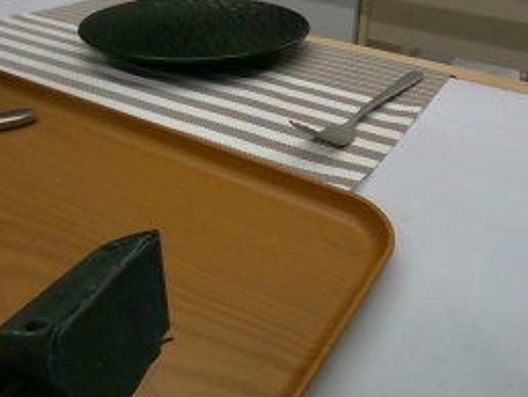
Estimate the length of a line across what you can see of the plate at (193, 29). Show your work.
Actual size ≈ 20.2 cm
Edge pixels: (78, 30), (308, 30)
Size in the image = 308 - 78 = 230 px
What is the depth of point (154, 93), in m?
0.338
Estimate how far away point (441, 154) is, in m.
0.291
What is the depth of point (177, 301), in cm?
17.8
